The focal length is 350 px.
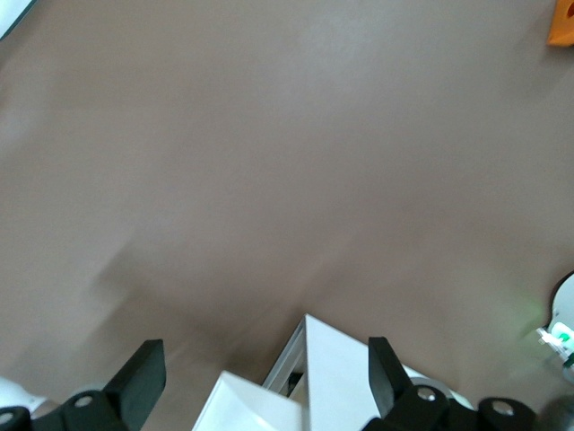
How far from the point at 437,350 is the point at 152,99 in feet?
2.204

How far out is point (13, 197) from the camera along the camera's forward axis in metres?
0.600

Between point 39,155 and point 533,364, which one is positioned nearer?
point 39,155

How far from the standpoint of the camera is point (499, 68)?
1.774ft

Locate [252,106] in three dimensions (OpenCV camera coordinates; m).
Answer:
(-0.059, -0.179, 0.561)

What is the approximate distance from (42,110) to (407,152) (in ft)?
1.990

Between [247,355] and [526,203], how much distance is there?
563mm

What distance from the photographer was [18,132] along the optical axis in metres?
0.576

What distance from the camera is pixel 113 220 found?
1.986 feet

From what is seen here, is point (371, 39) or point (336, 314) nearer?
point (371, 39)

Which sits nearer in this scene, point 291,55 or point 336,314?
point 291,55

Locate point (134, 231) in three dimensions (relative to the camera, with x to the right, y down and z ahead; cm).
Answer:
(-27.1, 2.5, 60.9)

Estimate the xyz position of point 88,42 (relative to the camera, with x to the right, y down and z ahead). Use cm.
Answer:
(-31.8, -27.6, 54.4)

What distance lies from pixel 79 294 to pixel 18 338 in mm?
161

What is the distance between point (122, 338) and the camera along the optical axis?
65.4 centimetres

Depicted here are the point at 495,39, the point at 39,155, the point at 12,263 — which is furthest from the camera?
the point at 12,263

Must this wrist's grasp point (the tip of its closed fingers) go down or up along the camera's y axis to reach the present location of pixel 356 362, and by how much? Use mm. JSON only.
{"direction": "down", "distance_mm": 171}

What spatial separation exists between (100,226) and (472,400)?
0.767 metres

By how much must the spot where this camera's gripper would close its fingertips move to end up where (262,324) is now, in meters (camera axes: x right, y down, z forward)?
(-0.039, 0.139, 0.477)

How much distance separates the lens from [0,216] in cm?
60.8

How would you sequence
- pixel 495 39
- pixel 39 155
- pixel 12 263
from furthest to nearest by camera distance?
pixel 12 263
pixel 39 155
pixel 495 39

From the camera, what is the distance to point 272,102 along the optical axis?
0.559m

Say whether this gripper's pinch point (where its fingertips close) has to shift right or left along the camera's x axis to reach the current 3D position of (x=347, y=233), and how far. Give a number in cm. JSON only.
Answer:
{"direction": "right", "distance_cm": 11.2}

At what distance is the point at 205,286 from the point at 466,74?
0.563 m

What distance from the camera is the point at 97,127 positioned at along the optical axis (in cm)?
57.2

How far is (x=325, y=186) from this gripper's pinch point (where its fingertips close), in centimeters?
44.2

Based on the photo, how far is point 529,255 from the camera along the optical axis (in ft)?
1.980
